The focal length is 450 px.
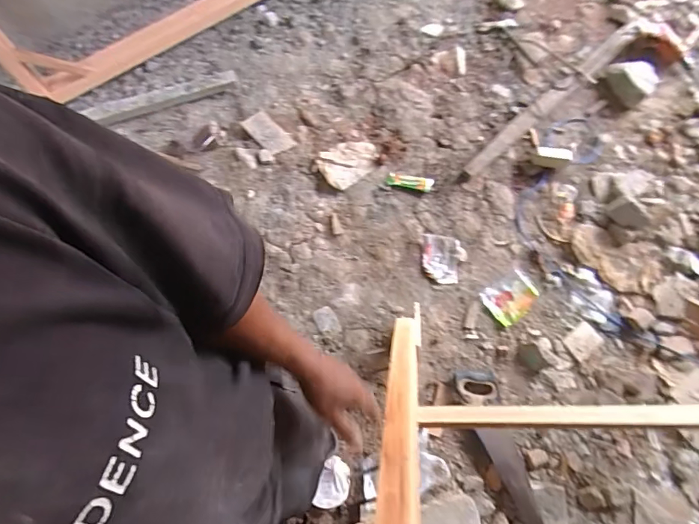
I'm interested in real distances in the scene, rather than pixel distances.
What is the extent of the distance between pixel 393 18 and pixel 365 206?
2.951 feet

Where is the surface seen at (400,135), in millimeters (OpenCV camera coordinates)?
(184, -453, 1611)

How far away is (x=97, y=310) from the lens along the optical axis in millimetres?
208

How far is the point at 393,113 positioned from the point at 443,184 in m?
0.334

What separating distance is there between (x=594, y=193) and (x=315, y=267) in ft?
3.177

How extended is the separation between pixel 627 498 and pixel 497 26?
167.9 centimetres

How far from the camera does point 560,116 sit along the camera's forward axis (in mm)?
1608

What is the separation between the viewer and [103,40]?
5.698ft

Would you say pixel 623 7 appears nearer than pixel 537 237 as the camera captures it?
No

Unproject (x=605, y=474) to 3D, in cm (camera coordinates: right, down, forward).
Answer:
(69.1, 57.3, 121.1)

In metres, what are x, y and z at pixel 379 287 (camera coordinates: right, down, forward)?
(0.094, 0.082, 1.419)

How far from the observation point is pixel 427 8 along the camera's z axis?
1.832 meters

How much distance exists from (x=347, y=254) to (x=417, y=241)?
0.230 m

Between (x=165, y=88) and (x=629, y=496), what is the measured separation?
1.958 m

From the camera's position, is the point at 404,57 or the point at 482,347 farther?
the point at 404,57

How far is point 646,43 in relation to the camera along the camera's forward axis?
1644 mm

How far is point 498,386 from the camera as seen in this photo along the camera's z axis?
1.317m

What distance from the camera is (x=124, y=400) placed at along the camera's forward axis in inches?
8.34

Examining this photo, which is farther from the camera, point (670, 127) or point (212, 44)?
point (212, 44)

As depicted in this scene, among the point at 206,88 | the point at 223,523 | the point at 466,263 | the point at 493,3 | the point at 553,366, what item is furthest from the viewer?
the point at 493,3

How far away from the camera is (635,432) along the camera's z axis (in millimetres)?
1246

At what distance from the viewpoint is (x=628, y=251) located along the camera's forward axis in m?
1.436

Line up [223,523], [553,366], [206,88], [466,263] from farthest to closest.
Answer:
[206,88] > [466,263] > [553,366] > [223,523]
